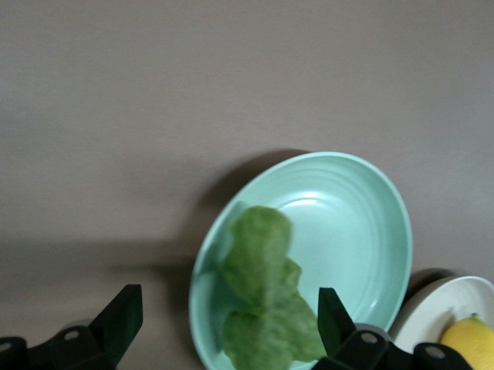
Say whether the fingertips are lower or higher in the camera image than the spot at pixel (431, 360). Higher.
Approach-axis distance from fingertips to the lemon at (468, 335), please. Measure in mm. 145
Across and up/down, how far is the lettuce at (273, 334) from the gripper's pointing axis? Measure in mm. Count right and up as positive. (24, -24)
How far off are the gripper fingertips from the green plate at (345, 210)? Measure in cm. 13.1
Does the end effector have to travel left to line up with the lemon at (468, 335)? No.
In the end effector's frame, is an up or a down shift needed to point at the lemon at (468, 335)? down
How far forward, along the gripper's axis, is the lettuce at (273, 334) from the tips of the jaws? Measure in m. 0.007
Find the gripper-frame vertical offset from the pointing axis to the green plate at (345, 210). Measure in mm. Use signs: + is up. 37
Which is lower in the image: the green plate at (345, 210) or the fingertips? The fingertips.
